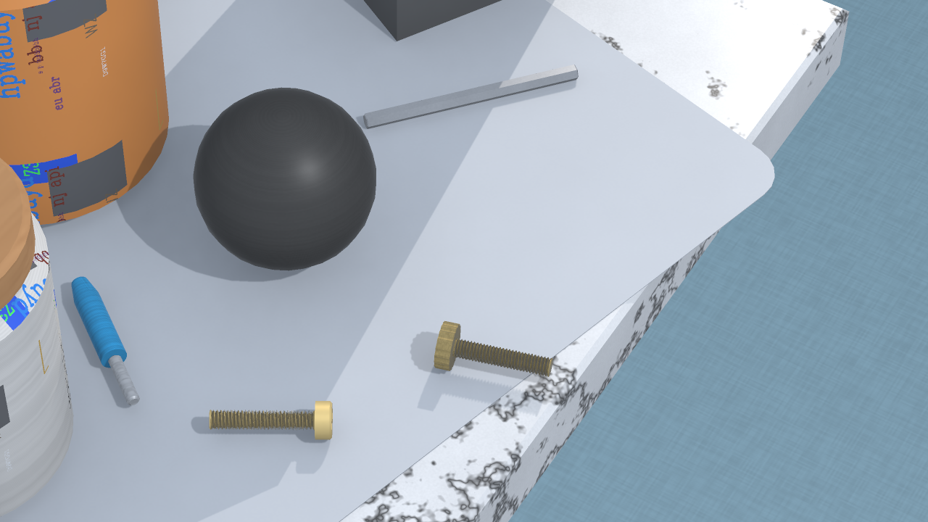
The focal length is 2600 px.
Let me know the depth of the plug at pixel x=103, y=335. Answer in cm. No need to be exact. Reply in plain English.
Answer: Looking through the camera, the plug at pixel x=103, y=335 is about 78 centimeters away.
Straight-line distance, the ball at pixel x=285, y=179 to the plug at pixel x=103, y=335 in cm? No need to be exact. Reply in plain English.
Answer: The estimated distance from the plug at pixel x=103, y=335 to the ball at pixel x=285, y=179 is 7 centimeters.
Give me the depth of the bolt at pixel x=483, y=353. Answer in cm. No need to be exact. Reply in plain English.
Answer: The depth at the bolt at pixel x=483, y=353 is 78 centimeters.
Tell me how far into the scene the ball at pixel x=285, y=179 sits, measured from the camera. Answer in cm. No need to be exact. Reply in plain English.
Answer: From the viewpoint of this photo, the ball at pixel x=285, y=179 is 77 centimeters away.
